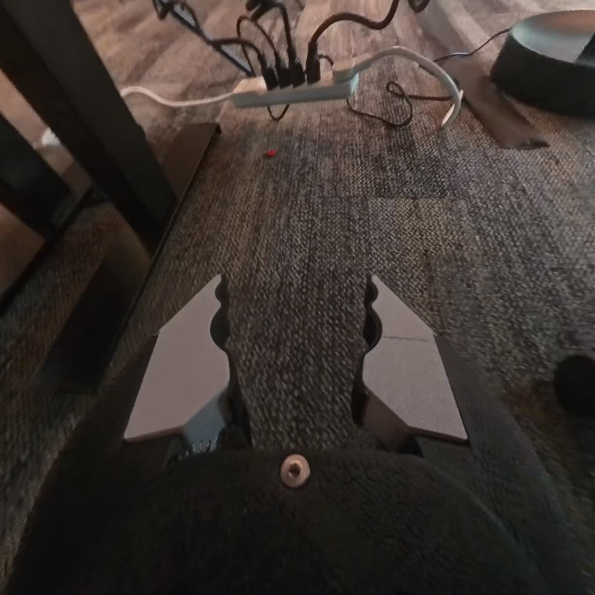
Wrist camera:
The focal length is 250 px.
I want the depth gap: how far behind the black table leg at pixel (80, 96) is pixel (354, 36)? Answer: Around 58.4 cm, I think.
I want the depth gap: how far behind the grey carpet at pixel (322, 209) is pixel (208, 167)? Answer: Around 7.8 cm, I think.
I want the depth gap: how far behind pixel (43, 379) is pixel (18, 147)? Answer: Around 6.5 cm, I think.
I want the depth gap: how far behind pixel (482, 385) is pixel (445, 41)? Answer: Around 70.0 cm, I think.
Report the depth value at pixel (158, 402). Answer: Approximately 6.8 cm.
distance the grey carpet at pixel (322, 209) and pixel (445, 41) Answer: approx 84.4 cm
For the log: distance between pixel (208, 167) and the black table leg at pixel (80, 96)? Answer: Approximately 25.7 cm.
